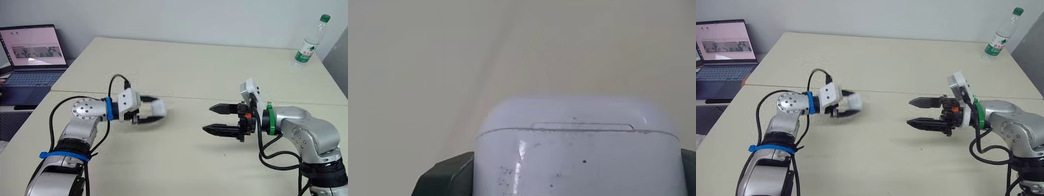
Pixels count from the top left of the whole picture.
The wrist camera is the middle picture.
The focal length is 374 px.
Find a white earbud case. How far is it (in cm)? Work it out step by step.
Position in the image: (582, 184)
Edge pixels: (474, 183), (685, 183)
Span in pixels = 685 - 474 = 211 px
Actual span ≈ 4.8 cm
Depth = focal length * actual span / span in pixels = 374 * 4.8 / 211 = 8.5 cm
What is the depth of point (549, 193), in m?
0.078
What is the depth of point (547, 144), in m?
0.083
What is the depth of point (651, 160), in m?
0.083
